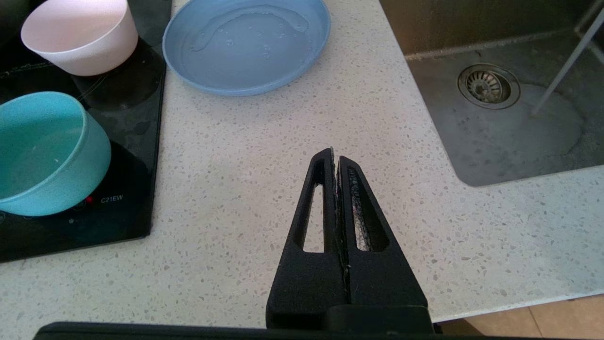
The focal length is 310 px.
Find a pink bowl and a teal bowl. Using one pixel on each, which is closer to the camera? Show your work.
Pink bowl: at (78, 32), depth ≈ 39.5 cm
Teal bowl: at (55, 147), depth ≈ 32.8 cm
Depths: 32.8 < 39.5
Closer to the camera: teal bowl
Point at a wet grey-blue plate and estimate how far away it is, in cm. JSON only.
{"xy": [244, 45], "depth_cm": 39.2}
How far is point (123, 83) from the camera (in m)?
0.37
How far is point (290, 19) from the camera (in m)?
0.41
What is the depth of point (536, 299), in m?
0.24
